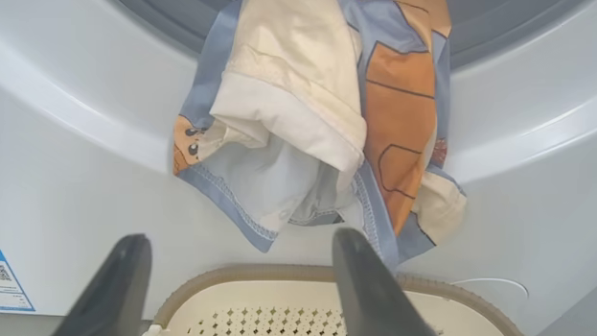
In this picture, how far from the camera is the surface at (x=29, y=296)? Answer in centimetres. 39.3
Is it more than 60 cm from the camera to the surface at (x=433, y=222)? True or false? false
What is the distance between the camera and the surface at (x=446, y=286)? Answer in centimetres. 38.5
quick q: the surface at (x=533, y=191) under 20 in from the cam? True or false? true
